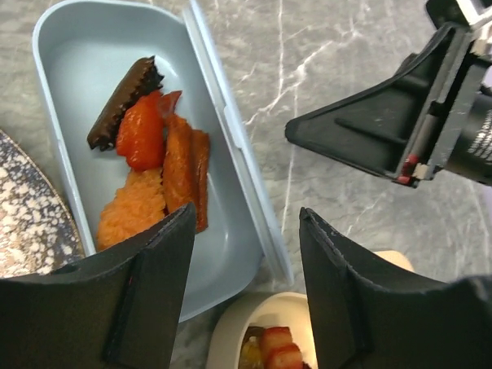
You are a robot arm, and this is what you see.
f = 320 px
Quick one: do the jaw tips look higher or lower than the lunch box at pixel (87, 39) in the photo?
The jaw tips are lower in the photo.
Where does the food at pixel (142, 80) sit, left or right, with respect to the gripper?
Left, that's it.
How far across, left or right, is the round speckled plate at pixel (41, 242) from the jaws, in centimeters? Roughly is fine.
It comes to 11 cm left.
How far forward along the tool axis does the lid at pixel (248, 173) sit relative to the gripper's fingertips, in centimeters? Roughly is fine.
Approx. 3 cm.
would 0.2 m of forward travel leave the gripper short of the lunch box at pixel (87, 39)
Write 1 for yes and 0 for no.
0
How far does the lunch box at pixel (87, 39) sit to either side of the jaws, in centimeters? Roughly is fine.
11 cm left, roughly.
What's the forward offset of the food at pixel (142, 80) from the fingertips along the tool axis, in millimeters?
89 mm.
